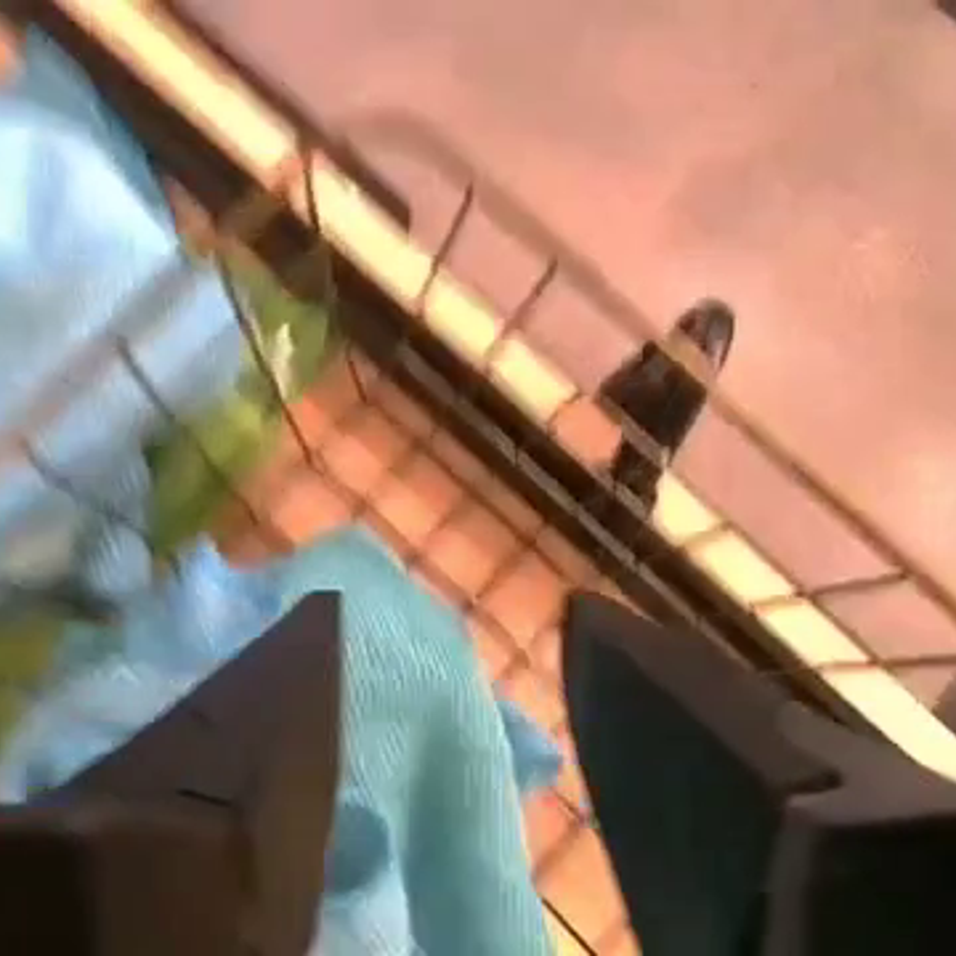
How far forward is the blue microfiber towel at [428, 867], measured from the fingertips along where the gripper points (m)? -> 0.060
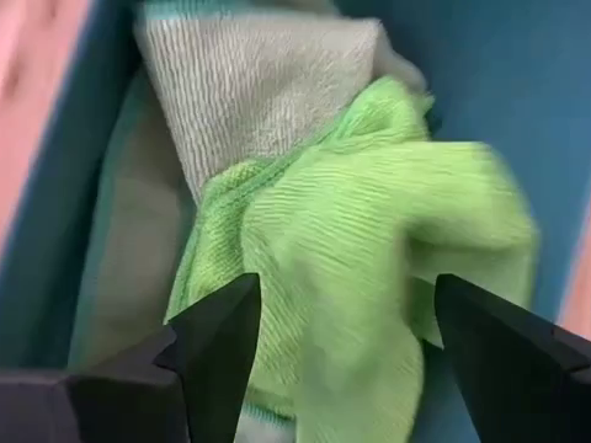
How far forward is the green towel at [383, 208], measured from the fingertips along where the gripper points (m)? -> 0.024
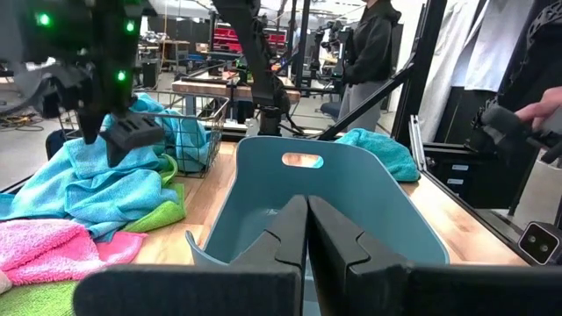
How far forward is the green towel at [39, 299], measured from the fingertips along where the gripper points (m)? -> 0.080
